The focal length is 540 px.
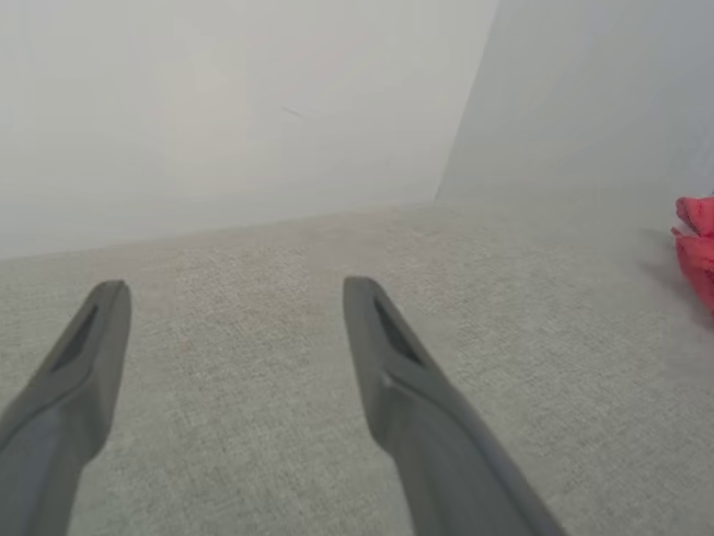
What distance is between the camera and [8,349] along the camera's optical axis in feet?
0.665

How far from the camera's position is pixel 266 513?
17.1cm

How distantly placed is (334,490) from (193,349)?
0.080 metres

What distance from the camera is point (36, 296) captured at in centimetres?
23.3

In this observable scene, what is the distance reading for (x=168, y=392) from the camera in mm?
200

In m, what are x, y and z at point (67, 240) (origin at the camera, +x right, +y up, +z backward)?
(-0.257, 0.022, -0.445)

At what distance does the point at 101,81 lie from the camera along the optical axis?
393 millimetres

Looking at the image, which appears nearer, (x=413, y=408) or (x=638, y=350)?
(x=413, y=408)

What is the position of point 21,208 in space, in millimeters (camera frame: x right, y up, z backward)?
(-278, 47, -405)

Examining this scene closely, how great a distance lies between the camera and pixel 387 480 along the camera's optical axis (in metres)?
0.190

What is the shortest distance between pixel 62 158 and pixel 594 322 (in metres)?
0.388

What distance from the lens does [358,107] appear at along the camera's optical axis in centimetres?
57.4

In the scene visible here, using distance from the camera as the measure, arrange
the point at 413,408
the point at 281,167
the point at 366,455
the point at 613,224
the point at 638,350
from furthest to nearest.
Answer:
the point at 281,167 → the point at 613,224 → the point at 638,350 → the point at 366,455 → the point at 413,408

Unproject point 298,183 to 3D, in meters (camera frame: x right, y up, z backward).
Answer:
(-0.063, 0.091, -0.582)

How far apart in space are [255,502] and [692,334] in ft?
0.749

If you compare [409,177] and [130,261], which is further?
[409,177]

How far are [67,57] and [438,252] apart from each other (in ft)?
1.008

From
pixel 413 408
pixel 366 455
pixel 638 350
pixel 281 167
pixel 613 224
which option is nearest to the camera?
pixel 413 408

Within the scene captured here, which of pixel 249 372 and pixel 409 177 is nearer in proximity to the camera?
pixel 249 372

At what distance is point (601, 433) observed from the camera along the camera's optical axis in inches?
8.93

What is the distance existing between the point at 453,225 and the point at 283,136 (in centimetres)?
24.9

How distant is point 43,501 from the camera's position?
0.060 metres

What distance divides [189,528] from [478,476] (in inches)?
4.86
